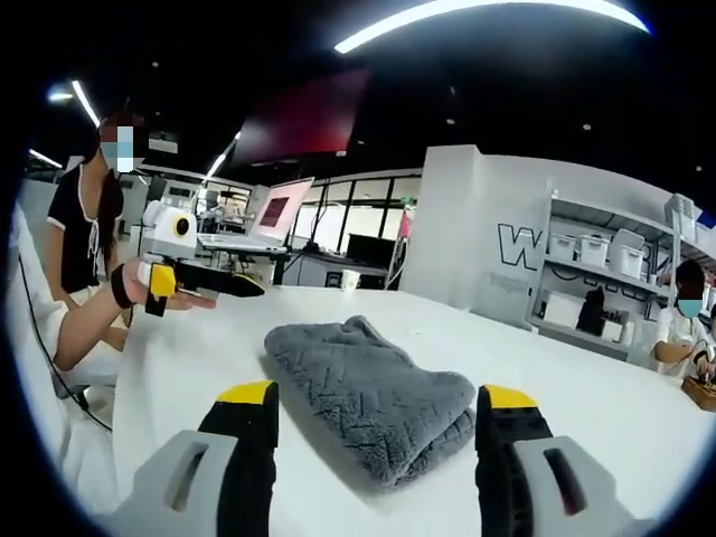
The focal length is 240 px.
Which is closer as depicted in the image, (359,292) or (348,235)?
(359,292)

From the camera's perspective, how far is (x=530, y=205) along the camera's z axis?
2172 millimetres

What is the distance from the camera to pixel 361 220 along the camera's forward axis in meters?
4.478

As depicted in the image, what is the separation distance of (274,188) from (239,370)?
0.829 meters

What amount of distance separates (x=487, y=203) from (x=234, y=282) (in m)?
2.905

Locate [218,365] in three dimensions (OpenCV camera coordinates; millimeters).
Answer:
(-195, 109, 240)

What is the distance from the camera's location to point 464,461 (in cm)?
16.6

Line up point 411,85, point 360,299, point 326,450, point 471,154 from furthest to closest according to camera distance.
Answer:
point 471,154, point 411,85, point 360,299, point 326,450

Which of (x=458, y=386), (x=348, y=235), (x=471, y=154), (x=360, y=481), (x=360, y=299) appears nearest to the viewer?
(x=360, y=481)

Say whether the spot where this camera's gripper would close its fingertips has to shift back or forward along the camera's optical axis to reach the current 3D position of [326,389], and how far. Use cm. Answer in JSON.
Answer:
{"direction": "forward", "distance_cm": 5.9}

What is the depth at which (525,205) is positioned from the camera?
87.33 inches

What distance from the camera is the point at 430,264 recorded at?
2.733 m

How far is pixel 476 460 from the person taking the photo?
0.547 ft

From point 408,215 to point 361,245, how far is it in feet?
3.755

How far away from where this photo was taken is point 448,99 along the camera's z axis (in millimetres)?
1931

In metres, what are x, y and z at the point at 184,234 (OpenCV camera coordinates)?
(-0.247, -0.059, 0.233)

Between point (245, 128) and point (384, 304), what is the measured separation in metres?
0.950

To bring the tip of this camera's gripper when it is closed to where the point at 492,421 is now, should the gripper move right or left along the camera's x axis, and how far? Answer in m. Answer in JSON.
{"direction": "right", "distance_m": 0.034}

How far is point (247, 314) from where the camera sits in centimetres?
43.6

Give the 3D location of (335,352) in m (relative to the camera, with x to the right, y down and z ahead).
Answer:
(-0.041, 0.083, 0.256)

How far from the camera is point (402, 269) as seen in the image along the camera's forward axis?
2968mm

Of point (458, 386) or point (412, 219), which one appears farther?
point (412, 219)

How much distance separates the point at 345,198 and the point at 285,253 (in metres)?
4.459

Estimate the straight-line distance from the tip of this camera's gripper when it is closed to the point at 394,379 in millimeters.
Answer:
116

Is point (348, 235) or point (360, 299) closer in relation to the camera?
point (360, 299)

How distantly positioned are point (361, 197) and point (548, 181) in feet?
11.274

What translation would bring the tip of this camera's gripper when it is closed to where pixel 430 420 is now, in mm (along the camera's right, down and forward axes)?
(35, 57, 34)
